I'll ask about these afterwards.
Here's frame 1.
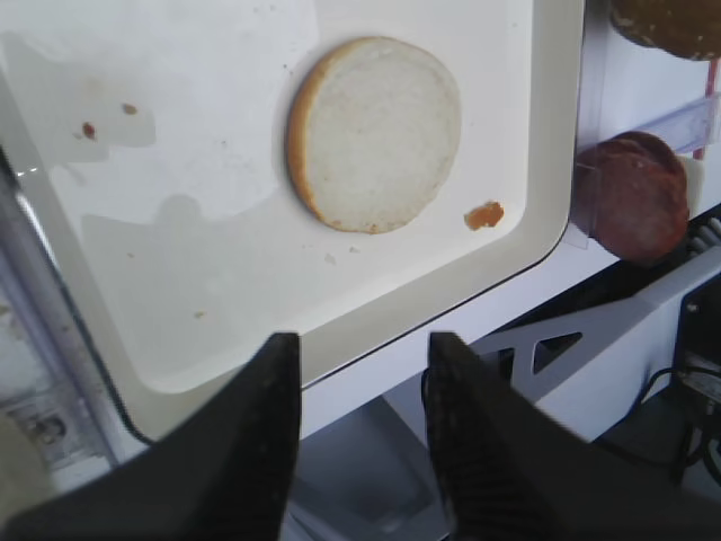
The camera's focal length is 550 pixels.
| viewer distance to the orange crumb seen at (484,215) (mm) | 311 |
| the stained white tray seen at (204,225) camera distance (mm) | 223 |
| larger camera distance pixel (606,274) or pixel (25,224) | pixel (606,274) |
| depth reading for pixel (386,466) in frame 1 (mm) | 495 |
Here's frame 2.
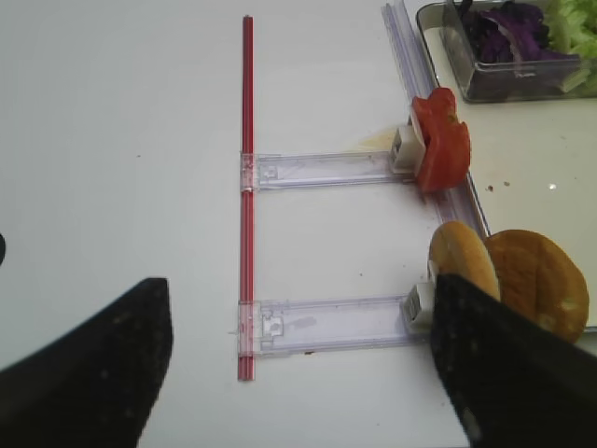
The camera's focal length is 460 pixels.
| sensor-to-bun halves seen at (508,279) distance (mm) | 288 |
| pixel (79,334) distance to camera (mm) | 87 |
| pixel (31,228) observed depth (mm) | 377 |
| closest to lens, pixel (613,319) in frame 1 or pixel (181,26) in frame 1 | pixel (181,26) in frame 1 |
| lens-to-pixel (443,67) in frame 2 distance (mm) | 473 |
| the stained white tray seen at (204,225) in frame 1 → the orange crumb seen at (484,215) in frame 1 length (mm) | 159 |
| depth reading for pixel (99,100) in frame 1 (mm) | 186 |
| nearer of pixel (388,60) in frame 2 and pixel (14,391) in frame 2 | pixel (14,391) in frame 2 |
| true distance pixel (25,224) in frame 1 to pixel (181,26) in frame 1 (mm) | 86 |
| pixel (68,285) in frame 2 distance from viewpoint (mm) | 350 |
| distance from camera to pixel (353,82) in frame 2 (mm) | 467 |
